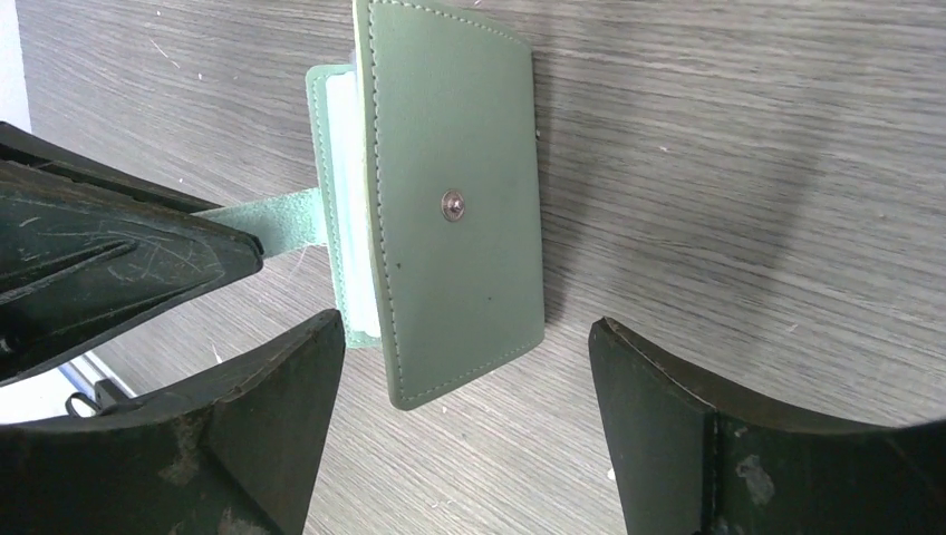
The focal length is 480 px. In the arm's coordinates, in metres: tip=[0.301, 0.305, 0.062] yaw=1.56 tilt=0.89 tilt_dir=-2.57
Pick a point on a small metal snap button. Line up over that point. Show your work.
Small metal snap button: at (451, 203)
Where the gripper would land: (465, 323)
Error right in the picture ≈ 0.001 m
Error up in the picture ≈ 0.037 m
Picture right, in the arm's axes = (cos(yaw), sin(yaw)) = (cos(1.56), sin(1.56)) = (0.011, 1.000)
Picture up, in the arm's axes = (-sin(yaw), cos(yaw)) = (-1.000, 0.011)
Move = error right * picture right + error up * picture up = 0.001 * (0.011, 1.000) + 0.037 * (-1.000, 0.011) = (-0.037, 0.001) m
Target = tip + move = (0.301, 0.305) + (-0.037, 0.001) = (0.264, 0.306) m
Length of the move = sqrt((-0.037)^2 + 0.001^2) = 0.037 m
Lined up to begin with (within 0.02 m)? 0.037 >= 0.02, so no
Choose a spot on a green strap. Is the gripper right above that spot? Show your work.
Green strap: at (283, 220)
Where the gripper would land: (465, 323)
Error right in the picture ≈ -0.066 m
Error up in the picture ≈ 0.030 m
Picture right, in the arm's axes = (cos(yaw), sin(yaw)) = (cos(1.56), sin(1.56)) = (0.011, 1.000)
Picture up, in the arm's axes = (-sin(yaw), cos(yaw)) = (-1.000, 0.011)
Move = error right * picture right + error up * picture up = -0.066 * (0.011, 1.000) + 0.030 * (-1.000, 0.011) = (-0.031, -0.066) m
Target = tip + move = (0.301, 0.305) + (-0.031, -0.066) = (0.270, 0.239) m
Length of the move = sqrt((-0.031)^2 + (-0.066)^2) = 0.073 m
Lined up (within 0.02 m)? 0.073 >= 0.02, so no
